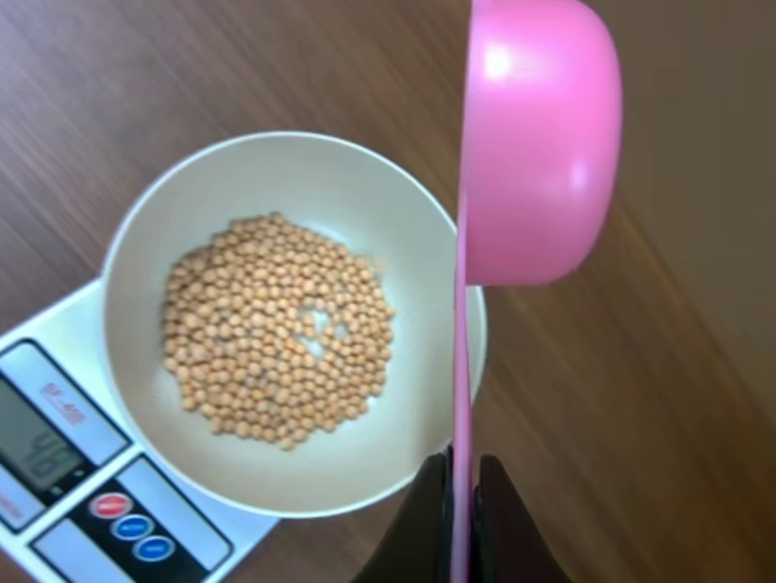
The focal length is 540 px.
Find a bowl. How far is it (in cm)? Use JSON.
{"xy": [306, 175], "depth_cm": 26.3}
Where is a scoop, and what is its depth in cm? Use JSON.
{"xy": [544, 90], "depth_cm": 10.5}
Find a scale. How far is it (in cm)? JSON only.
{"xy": [63, 489], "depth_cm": 23.9}
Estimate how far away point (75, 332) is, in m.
0.250
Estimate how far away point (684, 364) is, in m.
0.519
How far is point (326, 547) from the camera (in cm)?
31.0
